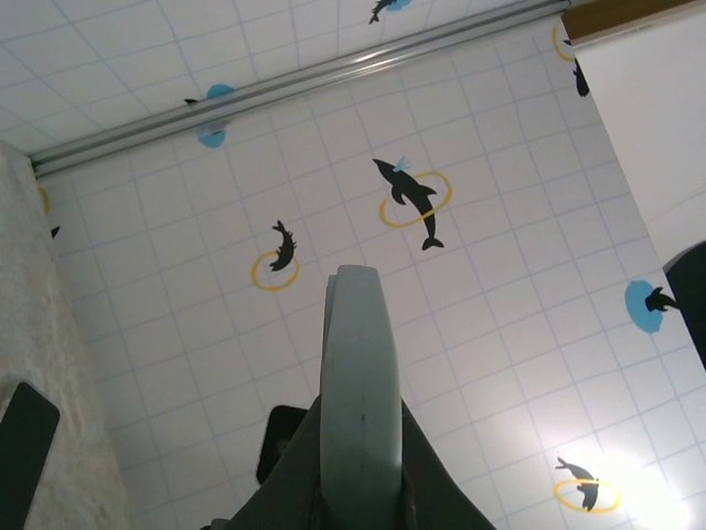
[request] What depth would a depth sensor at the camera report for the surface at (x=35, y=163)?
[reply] 687 mm, roughly.
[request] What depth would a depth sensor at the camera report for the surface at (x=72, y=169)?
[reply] 712 mm, roughly.
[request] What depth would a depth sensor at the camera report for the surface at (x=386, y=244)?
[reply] 738 mm, roughly.
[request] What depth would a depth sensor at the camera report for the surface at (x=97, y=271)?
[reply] 704 mm, roughly.
